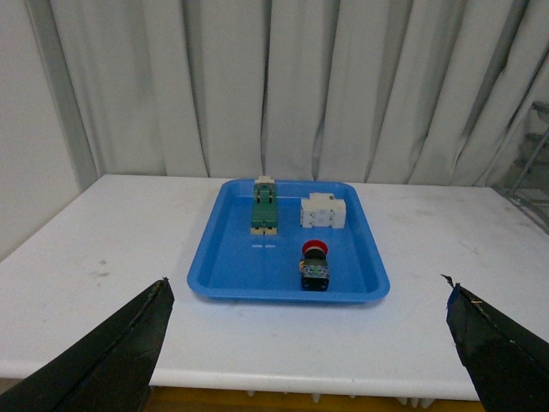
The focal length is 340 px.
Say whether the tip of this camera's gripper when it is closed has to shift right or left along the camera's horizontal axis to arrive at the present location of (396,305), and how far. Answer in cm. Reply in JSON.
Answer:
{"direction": "right", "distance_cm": 15.2}

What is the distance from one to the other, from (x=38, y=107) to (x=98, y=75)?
0.117 m

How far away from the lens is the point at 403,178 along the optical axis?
741 millimetres

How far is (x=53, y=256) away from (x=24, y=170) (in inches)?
6.19

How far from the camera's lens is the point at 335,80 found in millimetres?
608

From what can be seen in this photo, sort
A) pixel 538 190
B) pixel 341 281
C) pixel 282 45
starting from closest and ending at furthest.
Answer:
1. pixel 341 281
2. pixel 282 45
3. pixel 538 190

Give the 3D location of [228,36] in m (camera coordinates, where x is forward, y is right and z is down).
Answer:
(0.575, -0.077, -0.295)

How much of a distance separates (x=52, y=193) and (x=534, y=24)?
0.869 meters

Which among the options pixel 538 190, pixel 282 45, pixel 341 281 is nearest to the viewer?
pixel 341 281

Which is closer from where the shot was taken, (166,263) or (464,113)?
(166,263)

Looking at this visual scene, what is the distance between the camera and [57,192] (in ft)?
2.082

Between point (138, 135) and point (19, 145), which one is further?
point (138, 135)

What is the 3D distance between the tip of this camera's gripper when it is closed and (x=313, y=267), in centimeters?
36.5

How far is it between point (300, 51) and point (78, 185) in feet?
1.662

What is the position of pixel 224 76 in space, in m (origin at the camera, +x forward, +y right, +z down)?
(0.614, -0.090, -0.241)

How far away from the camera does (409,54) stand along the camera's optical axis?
0.582 m

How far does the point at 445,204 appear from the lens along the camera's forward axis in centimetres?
68.1

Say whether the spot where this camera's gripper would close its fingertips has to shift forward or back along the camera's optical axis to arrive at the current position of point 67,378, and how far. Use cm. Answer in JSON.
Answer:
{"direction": "back", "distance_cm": 3.9}

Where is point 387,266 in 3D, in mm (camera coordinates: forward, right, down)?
(513, 170, 83)

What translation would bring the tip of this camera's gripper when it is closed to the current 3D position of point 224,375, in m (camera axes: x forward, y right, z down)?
(0.256, -0.061, 0.151)

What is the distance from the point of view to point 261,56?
595mm

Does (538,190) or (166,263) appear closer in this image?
(166,263)

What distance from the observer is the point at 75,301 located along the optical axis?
44.3cm

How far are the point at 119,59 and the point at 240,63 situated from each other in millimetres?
216

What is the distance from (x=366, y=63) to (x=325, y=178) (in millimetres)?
240

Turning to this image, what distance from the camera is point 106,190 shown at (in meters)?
0.705

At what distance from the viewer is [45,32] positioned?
1.885ft
